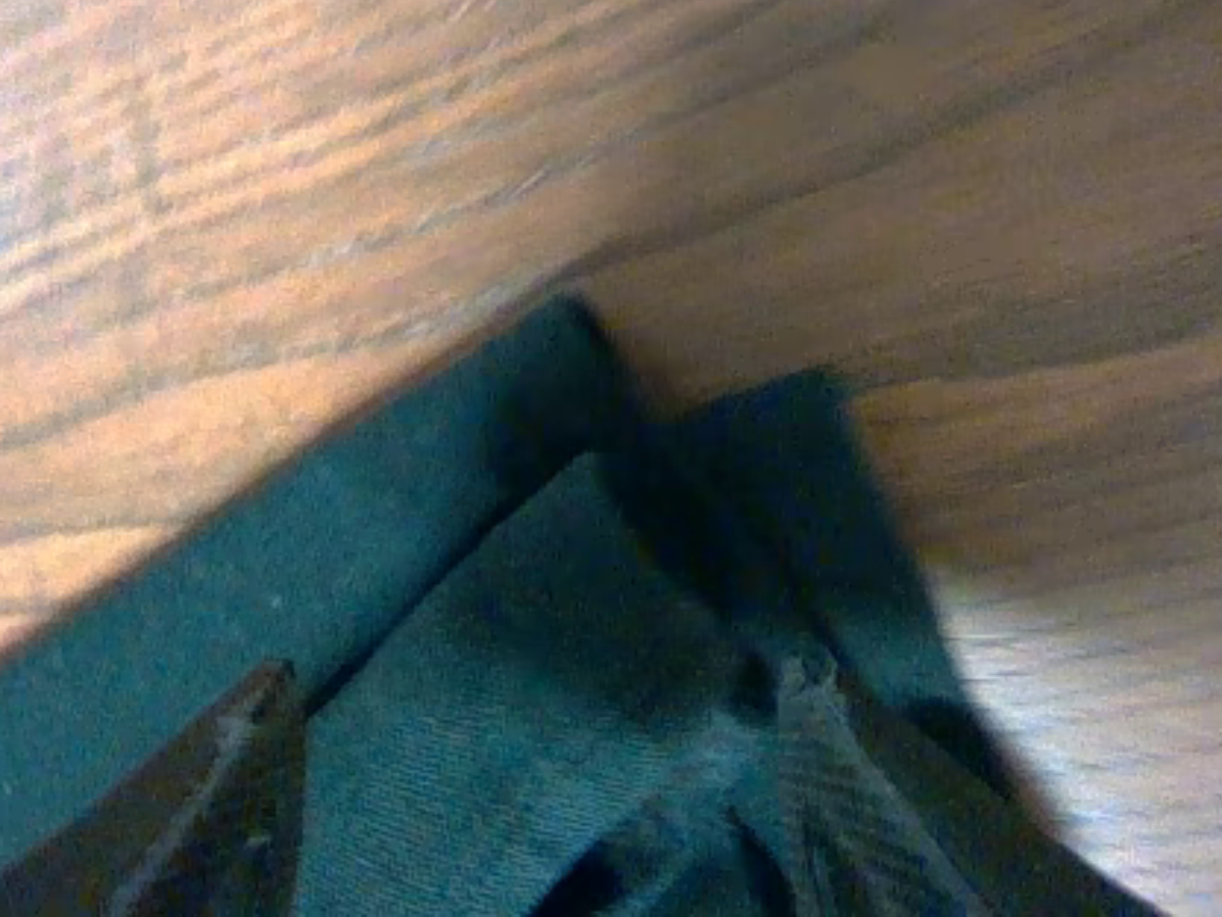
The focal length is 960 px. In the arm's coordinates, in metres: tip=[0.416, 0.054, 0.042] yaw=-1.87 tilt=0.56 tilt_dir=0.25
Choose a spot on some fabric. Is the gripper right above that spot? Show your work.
Fabric: at (586, 598)
Where the gripper would land: (634, 636)
Gap right in the picture ≈ -0.007 m
Gap up in the picture ≈ 0.005 m
Picture right, in the arm's axes = (cos(yaw), sin(yaw)) = (cos(-1.87), sin(-1.87)) = (-0.295, -0.956)
Picture up, in the arm's axes = (-sin(yaw), cos(yaw)) = (0.956, -0.295)
Move = gap right · picture right + gap up · picture up = -0.007 · (-0.295, -0.956) + 0.005 · (0.956, -0.295) = (0.007, 0.005) m
New position = tip + move = (0.416, 0.054) + (0.007, 0.005) = (0.423, 0.059) m
Length of the move = √(0.007² + 0.005²) = 0.009 m
Lined up (within 0.02 m)? 0.009 < 0.02, so yes
